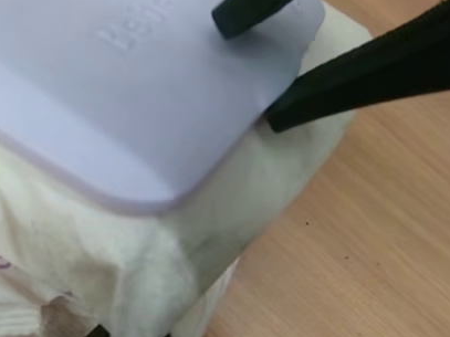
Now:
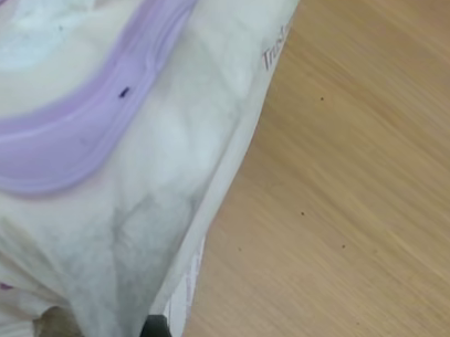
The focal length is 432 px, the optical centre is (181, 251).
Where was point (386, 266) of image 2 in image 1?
[388, 279]
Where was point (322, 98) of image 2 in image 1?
hidden
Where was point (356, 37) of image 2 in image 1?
hidden
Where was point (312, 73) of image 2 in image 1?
hidden
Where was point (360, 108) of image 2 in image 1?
[367, 122]
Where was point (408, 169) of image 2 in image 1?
[412, 184]
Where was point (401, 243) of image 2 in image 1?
[404, 257]
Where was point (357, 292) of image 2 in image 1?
[359, 303]
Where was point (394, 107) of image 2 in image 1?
[400, 122]
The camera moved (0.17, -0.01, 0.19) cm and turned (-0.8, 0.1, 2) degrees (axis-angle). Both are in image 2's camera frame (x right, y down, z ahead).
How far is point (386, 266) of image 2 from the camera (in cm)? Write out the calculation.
In image 1: (388, 279)
Lens distortion: small
Corrected for the turn = (388, 279) rotated by (0.8, -0.1, -2) degrees = (388, 266)
Disparity in x = 388 - 386 = 2 px, too small to triangulate
Depth by eye: about 19.5 cm
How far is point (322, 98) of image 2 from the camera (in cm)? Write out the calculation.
In image 1: hidden, so can't triangulate
Depth by eye: about 23.4 cm
